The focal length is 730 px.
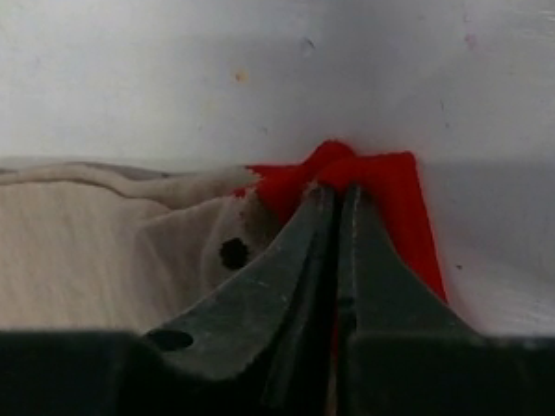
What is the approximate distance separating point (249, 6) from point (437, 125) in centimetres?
4.9

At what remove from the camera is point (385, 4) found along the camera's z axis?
13.6cm

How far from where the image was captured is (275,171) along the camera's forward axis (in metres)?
0.167

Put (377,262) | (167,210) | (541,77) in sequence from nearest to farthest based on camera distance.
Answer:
(377,262), (541,77), (167,210)

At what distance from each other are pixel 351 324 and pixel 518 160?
6.5 cm

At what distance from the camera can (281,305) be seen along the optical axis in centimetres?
9.0

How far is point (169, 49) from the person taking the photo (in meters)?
0.177

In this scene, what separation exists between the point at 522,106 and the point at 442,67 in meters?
0.017

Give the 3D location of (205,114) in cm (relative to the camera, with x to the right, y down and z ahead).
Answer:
(-1.7, -2.3, 17.8)

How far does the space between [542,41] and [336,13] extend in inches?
1.67

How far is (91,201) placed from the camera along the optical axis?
0.649ft

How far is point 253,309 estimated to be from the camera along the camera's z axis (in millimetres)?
89

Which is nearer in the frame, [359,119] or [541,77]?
[541,77]

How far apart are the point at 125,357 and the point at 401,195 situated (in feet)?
0.382

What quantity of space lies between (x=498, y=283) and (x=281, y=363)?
0.300 feet

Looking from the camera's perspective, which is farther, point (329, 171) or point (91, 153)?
point (91, 153)

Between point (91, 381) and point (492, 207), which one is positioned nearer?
point (91, 381)

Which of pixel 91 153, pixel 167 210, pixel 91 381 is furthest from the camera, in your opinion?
pixel 91 153

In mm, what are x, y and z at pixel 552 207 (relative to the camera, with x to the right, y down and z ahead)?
(51, 0, 133)

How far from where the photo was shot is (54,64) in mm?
206

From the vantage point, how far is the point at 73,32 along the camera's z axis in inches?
7.72

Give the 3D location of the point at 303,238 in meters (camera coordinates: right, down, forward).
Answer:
(0.004, 0.005, 0.114)

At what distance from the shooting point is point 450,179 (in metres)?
0.144
